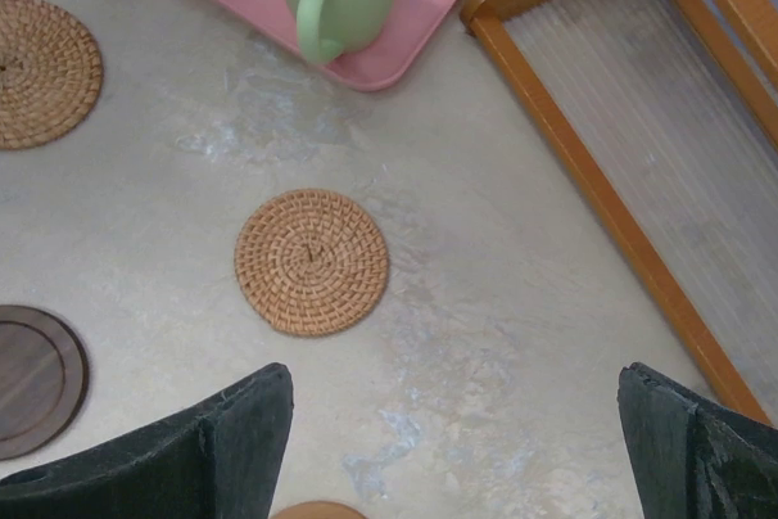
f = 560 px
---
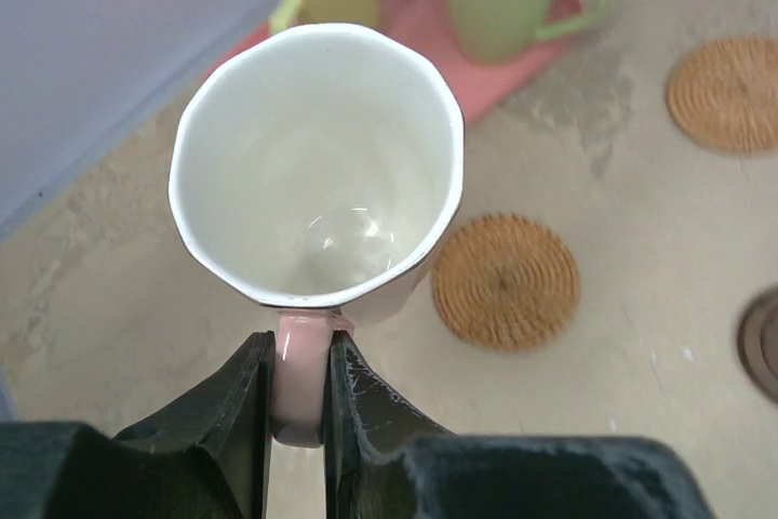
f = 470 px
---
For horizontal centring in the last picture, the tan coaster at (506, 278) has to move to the left.
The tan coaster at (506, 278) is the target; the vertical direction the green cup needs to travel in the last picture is down.
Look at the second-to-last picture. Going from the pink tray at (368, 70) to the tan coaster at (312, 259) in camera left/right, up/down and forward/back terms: 1.3 inches left, 5.5 inches down and 1.1 inches back.
